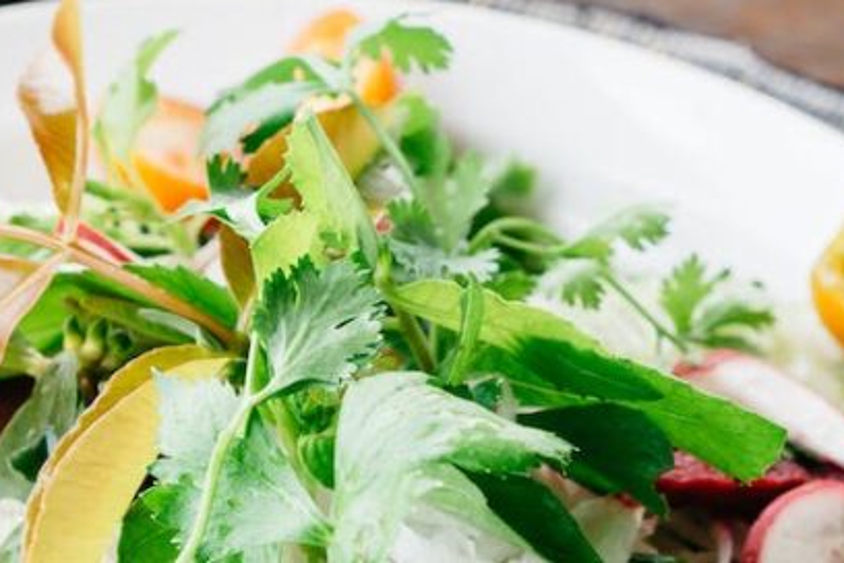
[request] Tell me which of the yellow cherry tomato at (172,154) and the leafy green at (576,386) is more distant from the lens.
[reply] the yellow cherry tomato
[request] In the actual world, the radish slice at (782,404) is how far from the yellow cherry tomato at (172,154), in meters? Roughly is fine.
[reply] approx. 0.12 meters
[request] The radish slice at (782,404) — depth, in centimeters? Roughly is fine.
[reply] approx. 43 centimeters
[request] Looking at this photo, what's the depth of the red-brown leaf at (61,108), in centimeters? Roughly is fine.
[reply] approx. 40 centimeters
